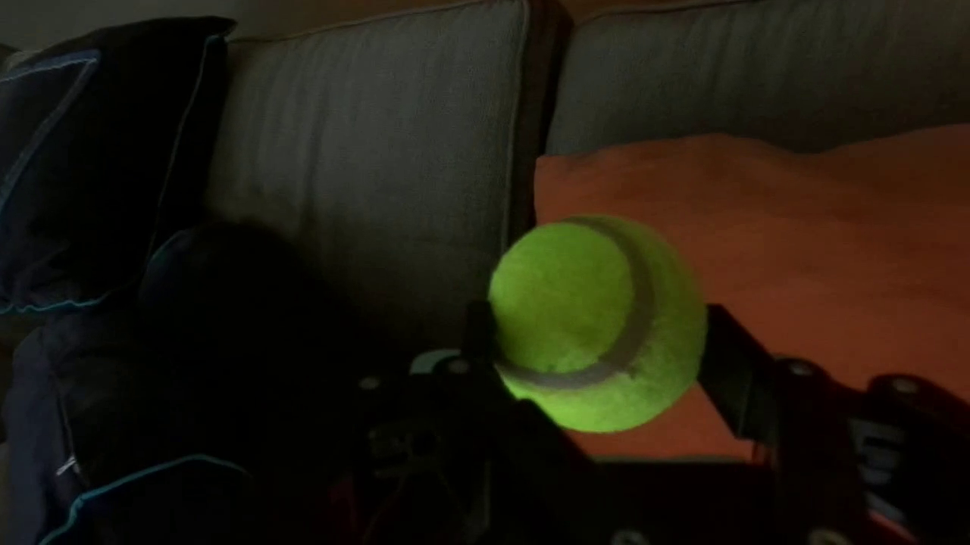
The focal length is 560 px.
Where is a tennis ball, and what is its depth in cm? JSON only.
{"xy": [594, 297], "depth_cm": 14.3}
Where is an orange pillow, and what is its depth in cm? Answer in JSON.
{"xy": [820, 239], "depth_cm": 24.7}
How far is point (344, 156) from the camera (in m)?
0.625
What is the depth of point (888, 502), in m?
0.114
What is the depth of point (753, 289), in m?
0.256
